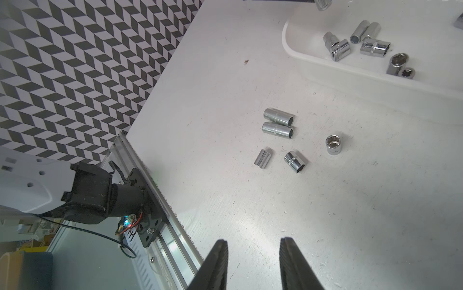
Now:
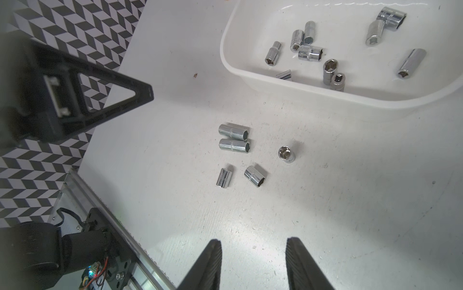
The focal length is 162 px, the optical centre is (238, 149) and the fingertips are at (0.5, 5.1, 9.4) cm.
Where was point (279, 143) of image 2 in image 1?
[325, 134]
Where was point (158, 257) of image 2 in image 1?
[186, 221]
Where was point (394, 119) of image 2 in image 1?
out of view
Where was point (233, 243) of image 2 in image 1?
[261, 223]
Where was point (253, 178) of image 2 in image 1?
[293, 164]
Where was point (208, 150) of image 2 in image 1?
[249, 132]
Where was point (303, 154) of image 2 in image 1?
[351, 148]
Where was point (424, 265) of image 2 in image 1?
out of view
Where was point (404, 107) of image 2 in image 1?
out of view
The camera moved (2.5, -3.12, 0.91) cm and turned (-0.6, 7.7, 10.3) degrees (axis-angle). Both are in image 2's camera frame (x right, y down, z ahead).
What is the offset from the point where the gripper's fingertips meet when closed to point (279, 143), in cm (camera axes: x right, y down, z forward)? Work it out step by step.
Match in image 1: (325, 134)
Lens distortion: small
With the camera's turn undone = (325, 134) rotated by (0.6, -7.7, -10.3) degrees = (295, 121)
Parallax in y = 121 - 143 = -22 px
Pixels from centre = 121 - 149 = -28 px
Depth = (focal length × move down - pixels from centre × move ahead) / parallax = (162 × (-3.12) - (-28) × 0.91) / (-22) = (-505.44 - (-25.48)) / (-22) = -479.96 / (-22) = 21.8 cm
Right of the camera = (x - centre x) × depth / focal length = (279 - 238) × 21.8 / 162 = 5.5 cm
Down from the camera = (y - centre y) × depth / focal length = (143 - 149) × 21.8 / 162 = -0.8 cm
Offset = (right, down, depth) - fingertips = (5.5, -0.8, 21.8) - (0.5, 5.1, 9.4) = (5.0, -5.9, 12.4) cm
If I closed now, would that point be between the fingertips? no
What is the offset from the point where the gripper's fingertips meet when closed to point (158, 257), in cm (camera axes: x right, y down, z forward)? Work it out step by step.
Match in image 1: (186, 221)
Lens distortion: small, but non-square pixels can throw off triangulation
Depth by eye ≈ 27.2 cm
Right of the camera ≈ -13.6 cm
Down from the camera ≈ 16.8 cm
Offset = (right, down, depth) - fingertips = (-13.6, 16.8, 27.2) - (0.5, 5.1, 9.4) = (-14.1, 11.7, 17.8) cm
If I closed now, would that point be between the fingertips? no
